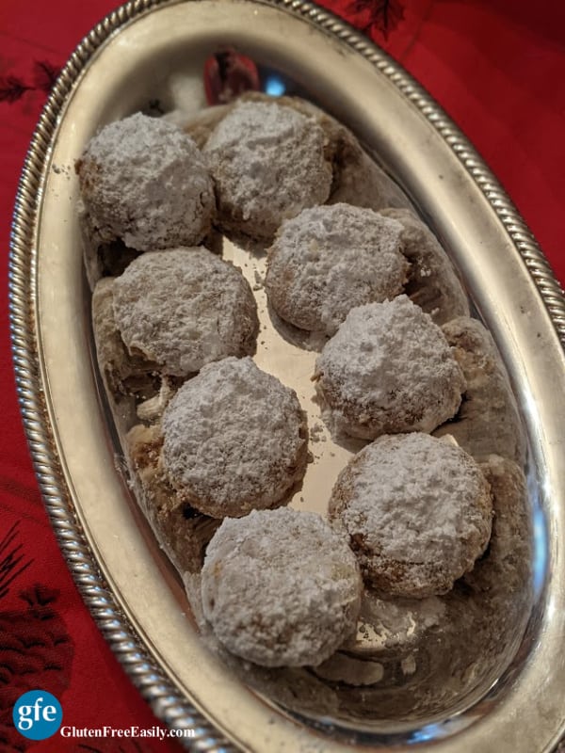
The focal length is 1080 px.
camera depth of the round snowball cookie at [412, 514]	0.248 meters
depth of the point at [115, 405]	0.274 meters
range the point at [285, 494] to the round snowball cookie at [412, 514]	0.035 meters
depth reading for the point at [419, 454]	0.255 meters
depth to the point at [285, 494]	0.267 meters
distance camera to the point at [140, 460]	0.265 meters
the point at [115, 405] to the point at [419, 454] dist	0.078 meters
